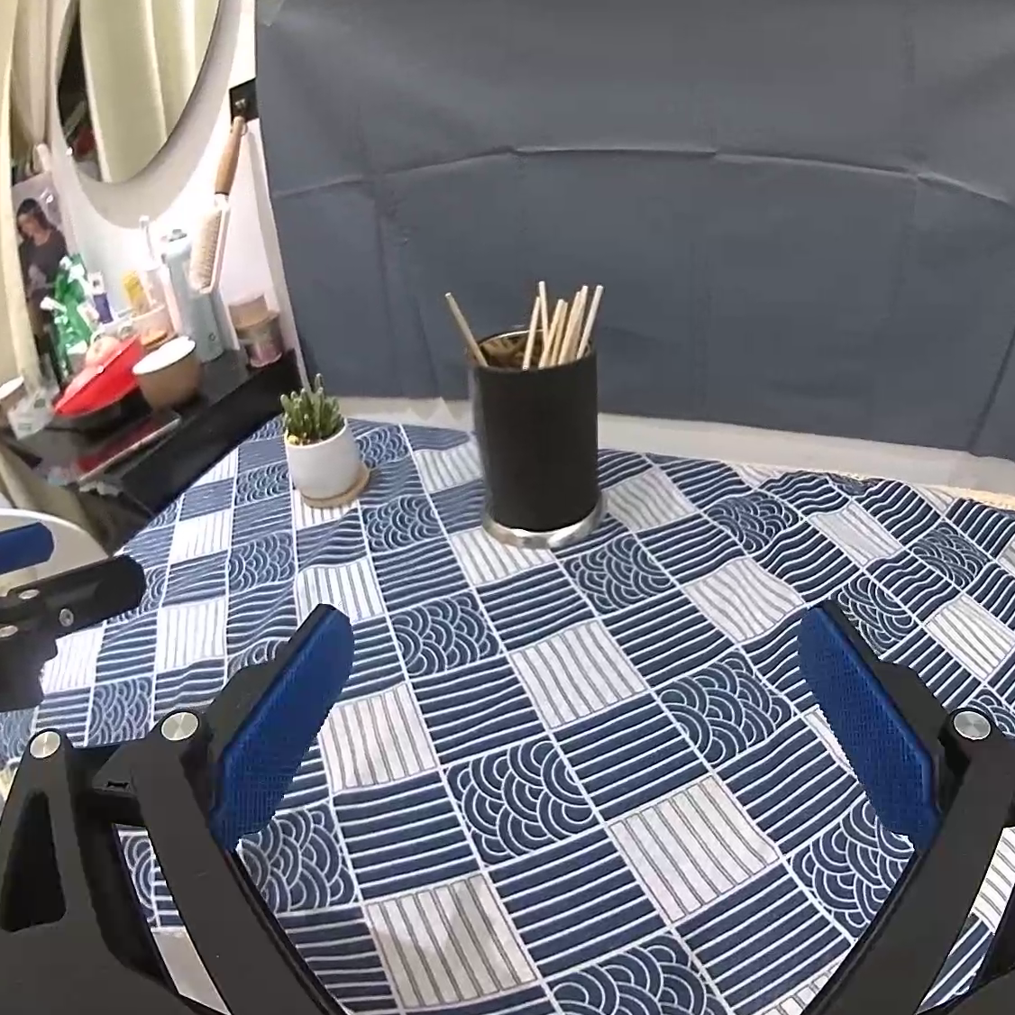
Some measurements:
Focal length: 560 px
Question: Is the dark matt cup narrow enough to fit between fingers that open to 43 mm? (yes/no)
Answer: no

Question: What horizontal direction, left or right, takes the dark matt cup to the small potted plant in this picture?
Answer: left

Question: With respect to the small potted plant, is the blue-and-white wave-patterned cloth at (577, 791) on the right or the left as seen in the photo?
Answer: right

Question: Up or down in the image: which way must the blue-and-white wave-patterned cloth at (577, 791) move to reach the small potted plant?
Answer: up

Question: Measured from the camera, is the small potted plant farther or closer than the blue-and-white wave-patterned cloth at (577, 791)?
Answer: farther

